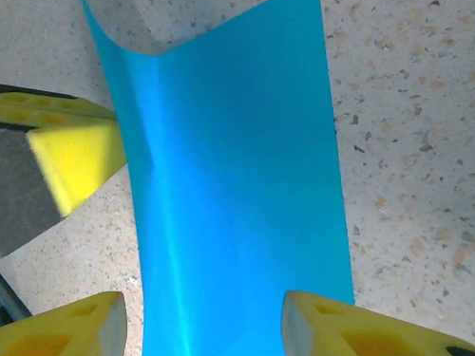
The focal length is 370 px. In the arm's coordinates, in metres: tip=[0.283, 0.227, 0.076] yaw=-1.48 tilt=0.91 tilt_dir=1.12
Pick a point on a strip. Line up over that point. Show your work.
Strip: at (245, 178)
Spot straight below the gripper: (336, 258)
Gap right in the picture ~ -0.043 m
Gap up in the picture ~ 0.028 m
Picture right, in the arm's axes = (cos(yaw), sin(yaw)) = (cos(-1.48), sin(-1.48)) = (0.091, -0.996)
Picture up, in the arm's axes = (-sin(yaw), cos(yaw)) = (0.996, 0.091)
Move = gap right * picture right + gap up * picture up = -0.043 * (0.091, -0.996) + 0.028 * (0.996, 0.091) = (0.024, 0.045) m
Goal = tip + move = (0.283, 0.227) + (0.024, 0.045) = (0.307, 0.272) m
Distance to move = sqrt(0.024**2 + 0.045**2) = 0.051 m
Lined up before moving (within 0.02 m)? 0.051 >= 0.02, so no
